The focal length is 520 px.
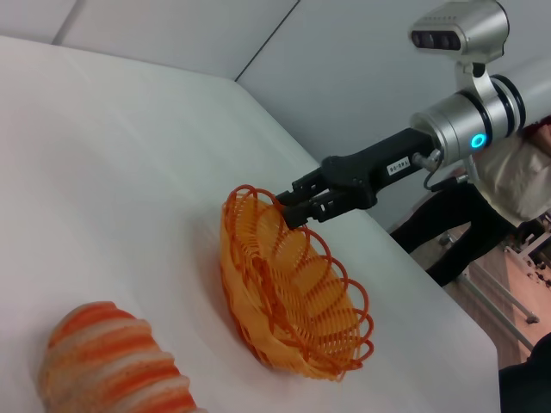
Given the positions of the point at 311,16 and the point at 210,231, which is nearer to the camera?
the point at 210,231

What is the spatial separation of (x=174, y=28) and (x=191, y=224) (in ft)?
0.98

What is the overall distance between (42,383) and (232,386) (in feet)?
0.41

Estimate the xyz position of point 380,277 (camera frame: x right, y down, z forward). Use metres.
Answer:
(0.137, 0.084, 0.646)

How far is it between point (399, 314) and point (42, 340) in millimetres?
432

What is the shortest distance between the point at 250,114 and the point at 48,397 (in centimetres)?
60.1

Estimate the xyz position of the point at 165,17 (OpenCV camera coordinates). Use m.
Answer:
(-0.117, -0.216, 0.596)

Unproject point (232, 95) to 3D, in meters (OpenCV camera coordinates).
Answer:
(-0.055, -0.171, 0.789)

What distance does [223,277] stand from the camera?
0.39 m

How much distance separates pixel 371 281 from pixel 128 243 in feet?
1.12

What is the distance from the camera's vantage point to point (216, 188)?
516 millimetres

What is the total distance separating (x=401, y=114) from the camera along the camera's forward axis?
2.581 ft

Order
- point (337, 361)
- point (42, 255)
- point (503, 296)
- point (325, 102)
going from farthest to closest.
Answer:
point (503, 296)
point (325, 102)
point (337, 361)
point (42, 255)

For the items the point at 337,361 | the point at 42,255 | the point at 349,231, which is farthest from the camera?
the point at 349,231

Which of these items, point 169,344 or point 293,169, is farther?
point 293,169

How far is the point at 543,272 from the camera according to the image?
4504mm

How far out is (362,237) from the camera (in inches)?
28.11

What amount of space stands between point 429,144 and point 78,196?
0.867 feet

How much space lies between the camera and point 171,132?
542mm

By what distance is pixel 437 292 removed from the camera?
764 millimetres

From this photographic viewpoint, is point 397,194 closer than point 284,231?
No

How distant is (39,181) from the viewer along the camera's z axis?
344 millimetres

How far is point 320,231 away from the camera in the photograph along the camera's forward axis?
623 millimetres
